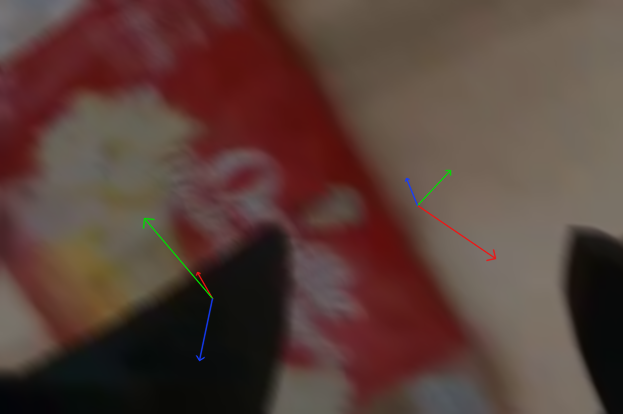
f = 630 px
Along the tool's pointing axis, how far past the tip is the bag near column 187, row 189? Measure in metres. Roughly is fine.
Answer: I'd say 0.06 m.
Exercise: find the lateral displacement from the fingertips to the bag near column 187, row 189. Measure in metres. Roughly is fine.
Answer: It's 0.06 m left.
